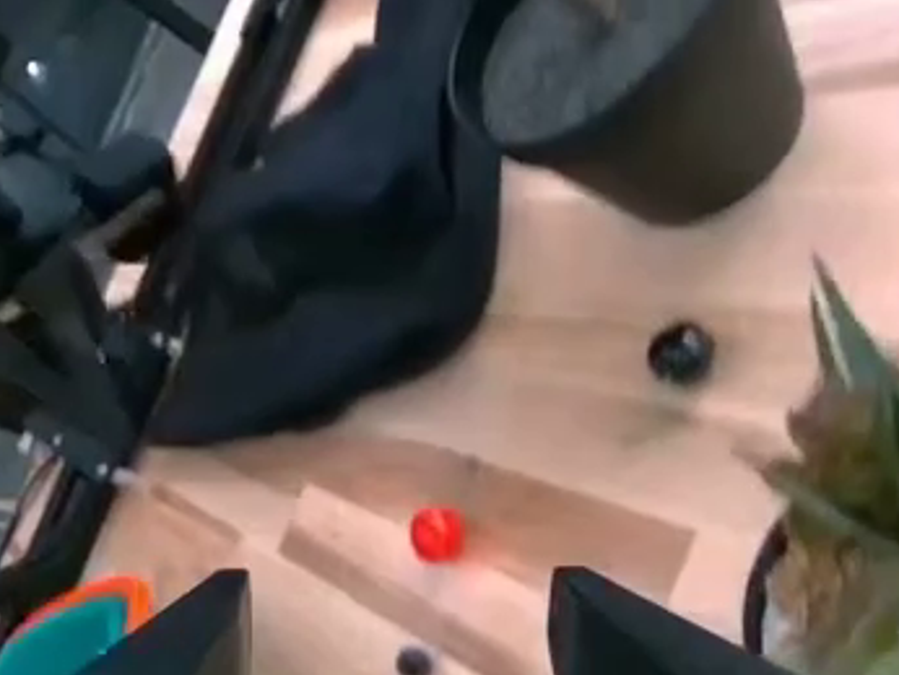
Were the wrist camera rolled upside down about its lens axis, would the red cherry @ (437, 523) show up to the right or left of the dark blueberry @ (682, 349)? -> right
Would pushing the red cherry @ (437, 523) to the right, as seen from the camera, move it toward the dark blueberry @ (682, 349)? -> yes
